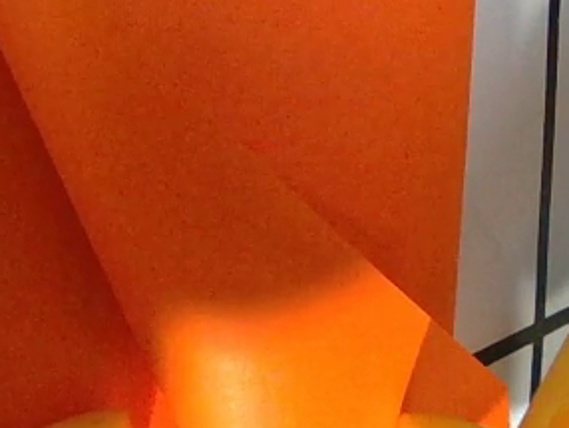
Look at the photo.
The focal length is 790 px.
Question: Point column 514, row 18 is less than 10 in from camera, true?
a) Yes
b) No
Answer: a)

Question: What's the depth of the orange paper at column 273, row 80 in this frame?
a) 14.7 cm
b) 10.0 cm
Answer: b)

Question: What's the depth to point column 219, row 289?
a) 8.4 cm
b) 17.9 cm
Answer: a)

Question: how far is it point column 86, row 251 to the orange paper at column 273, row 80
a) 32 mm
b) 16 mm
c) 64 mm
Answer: a)

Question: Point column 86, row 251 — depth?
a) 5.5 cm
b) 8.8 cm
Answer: b)

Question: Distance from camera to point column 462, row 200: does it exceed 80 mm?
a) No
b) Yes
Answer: b)

